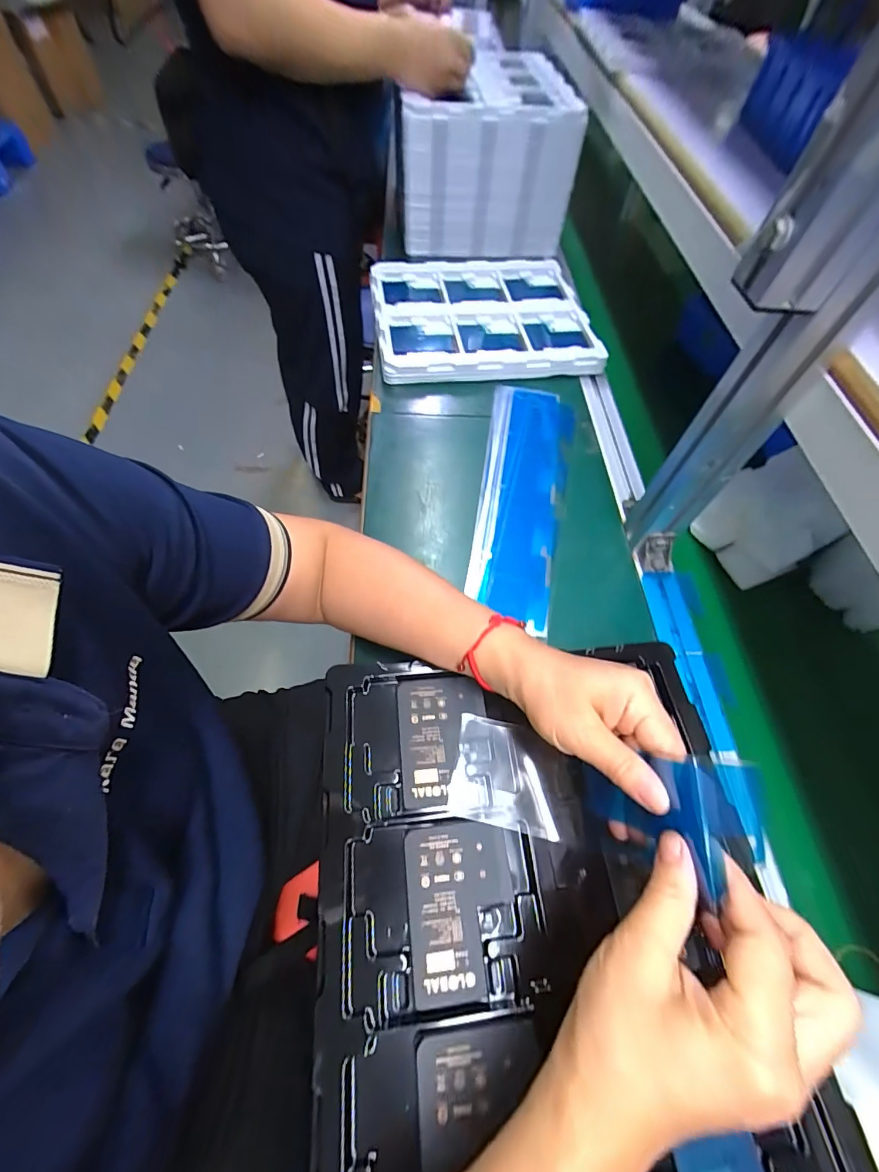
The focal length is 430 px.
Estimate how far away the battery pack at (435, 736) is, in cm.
31.6
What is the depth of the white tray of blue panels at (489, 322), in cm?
67.2
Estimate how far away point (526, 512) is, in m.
0.503
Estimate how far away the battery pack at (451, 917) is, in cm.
26.7
